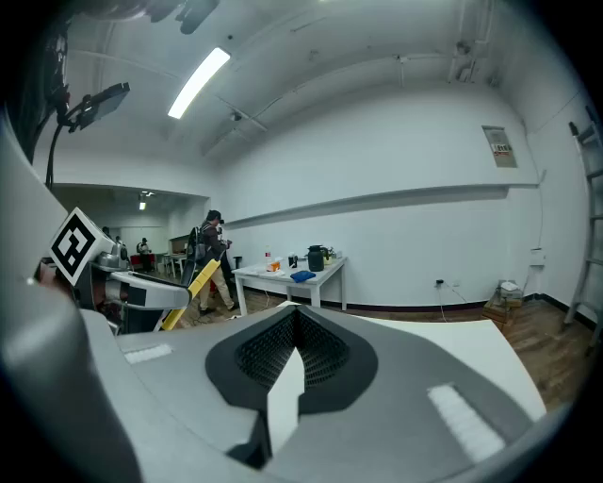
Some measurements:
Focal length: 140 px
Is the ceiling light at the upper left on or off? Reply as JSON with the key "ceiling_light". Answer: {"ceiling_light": "on"}
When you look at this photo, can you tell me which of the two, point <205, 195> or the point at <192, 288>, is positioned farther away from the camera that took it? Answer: For point <205, 195> versus the point at <192, 288>, the deeper object is point <205, 195>.
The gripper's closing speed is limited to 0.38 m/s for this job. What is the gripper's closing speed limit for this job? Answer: The closing speed limit is 0.38 m/s.
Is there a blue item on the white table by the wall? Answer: Yes, there is.
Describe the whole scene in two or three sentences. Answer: A wide, fisheye view shows a room with white walls and a wood-look floor, with dark ribbed gripper fingers in the foreground. A white table with several items on it stands near the wall, and a person in a cap is beside it. More people can be seen in the background on the left.
